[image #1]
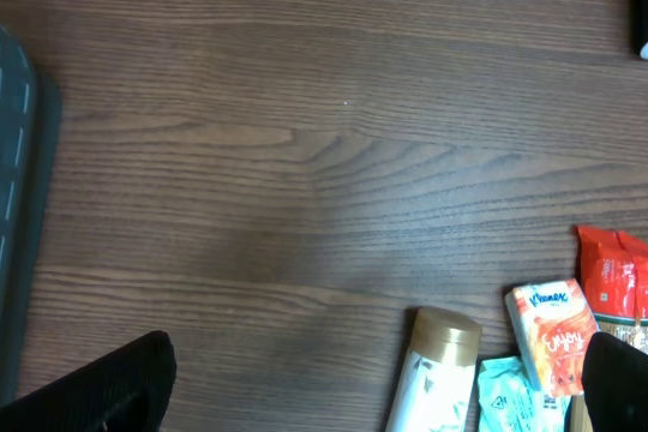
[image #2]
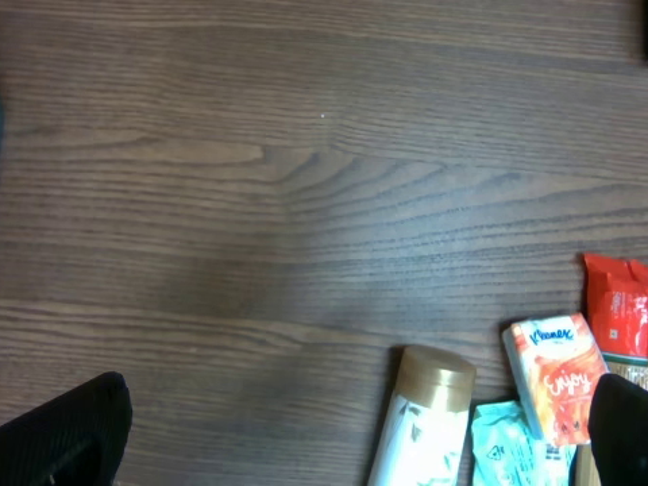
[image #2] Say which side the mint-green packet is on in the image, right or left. right
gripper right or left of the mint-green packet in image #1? left
